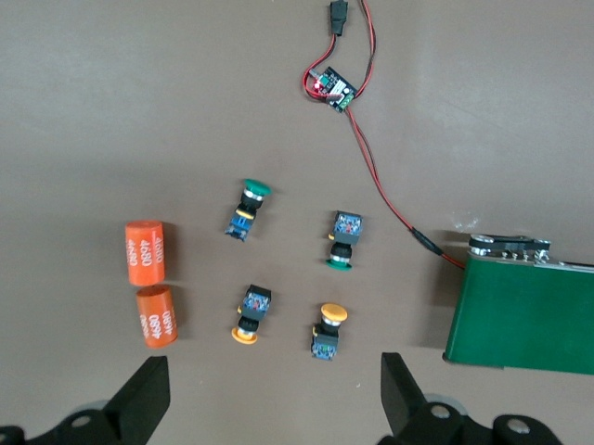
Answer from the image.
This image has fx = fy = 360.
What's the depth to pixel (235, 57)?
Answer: 45.2cm
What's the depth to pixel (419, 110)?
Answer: 47.3cm
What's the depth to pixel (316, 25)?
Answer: 44.5cm
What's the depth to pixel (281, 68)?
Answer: 45.7cm
